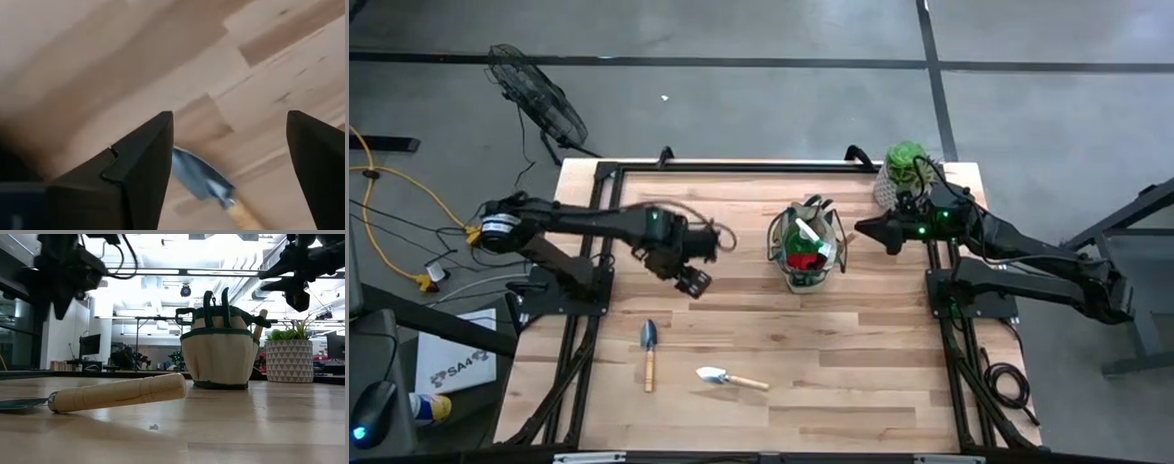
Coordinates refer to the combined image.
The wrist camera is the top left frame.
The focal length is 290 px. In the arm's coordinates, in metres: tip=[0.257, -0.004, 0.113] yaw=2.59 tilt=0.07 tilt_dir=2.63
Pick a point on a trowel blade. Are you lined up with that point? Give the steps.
Trowel blade: at (199, 176)
Going straight down, the gripper lands at: (205, 49)
Gap right in the picture ≈ -0.005 m
Gap up in the picture ≈ -0.119 m
Picture right, in the arm's axes = (cos(yaw), sin(yaw)) = (cos(2.59), sin(2.59)) = (-0.852, 0.524)
Picture up, in the arm's axes = (-sin(yaw), cos(yaw)) = (-0.524, -0.852)
Move = gap right · picture right + gap up · picture up = -0.005 · (-0.852, 0.524) + (-0.119) · (-0.524, -0.852) = (0.067, 0.099) m
New position = tip + move = (0.257, -0.004) + (0.067, 0.099) = (0.324, 0.095) m
Distance to move = √(0.067² + 0.099²) = 0.120 m
Lined up (within 0.02 m)? 0.120 ≥ 0.02, so no
